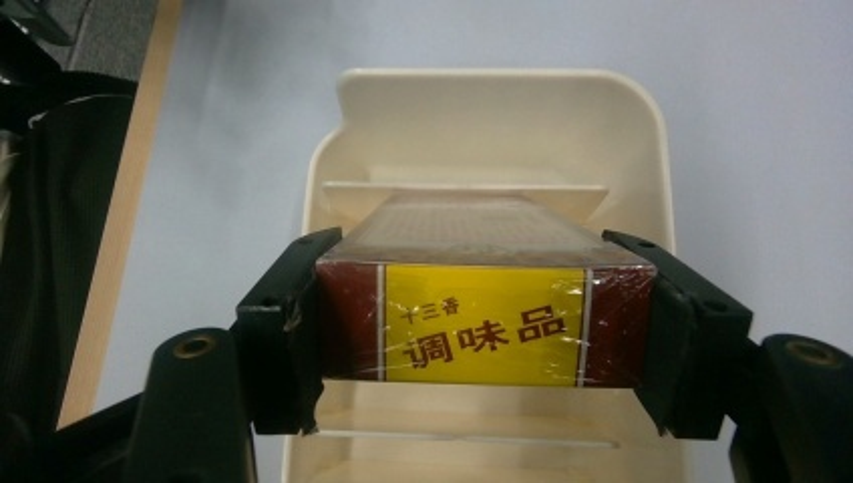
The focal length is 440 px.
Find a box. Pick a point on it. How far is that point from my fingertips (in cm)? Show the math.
Where the fingertips would meet: pixel (460, 266), depth ≈ 11.2 cm
Box: pixel (477, 292), depth ≈ 7.1 cm
Forward = object depth - fingertip depth = 7.1 - 11.2 = -4.1 cm
Right of the fingertips ≈ 0.0 cm
Down from the fingertips ≈ 0.2 cm
Total distance = √(forward² + right² + down²) = √((-4.1)² + 0.0² + 0.2²) = 4.1 cm
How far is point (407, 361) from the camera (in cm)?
7.5
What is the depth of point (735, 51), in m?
0.26
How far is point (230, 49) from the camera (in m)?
0.28
